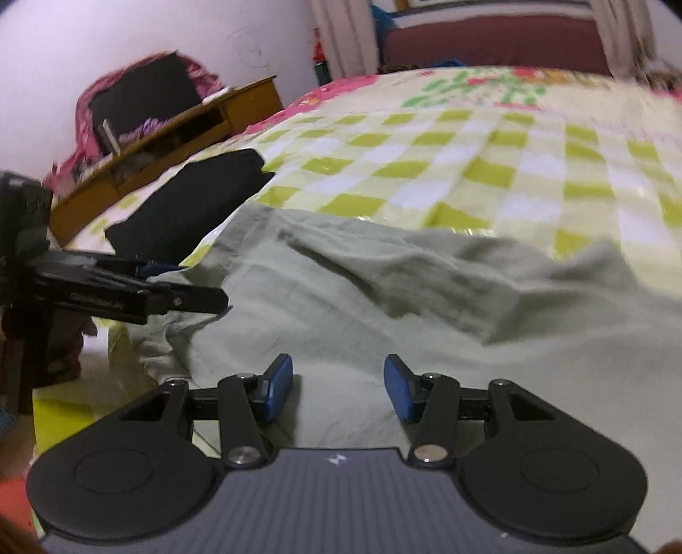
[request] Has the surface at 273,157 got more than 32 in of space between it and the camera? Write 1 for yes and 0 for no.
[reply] 0
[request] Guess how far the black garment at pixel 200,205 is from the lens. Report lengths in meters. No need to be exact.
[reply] It's about 0.37 m away.
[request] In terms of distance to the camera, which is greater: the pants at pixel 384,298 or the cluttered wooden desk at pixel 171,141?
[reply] The cluttered wooden desk, I'd say.
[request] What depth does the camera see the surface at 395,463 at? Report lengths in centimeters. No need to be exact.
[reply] I'd say 5 cm.
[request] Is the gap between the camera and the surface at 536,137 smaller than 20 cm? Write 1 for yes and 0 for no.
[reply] 0
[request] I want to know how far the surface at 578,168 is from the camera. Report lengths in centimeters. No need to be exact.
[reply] Approximately 24 cm.
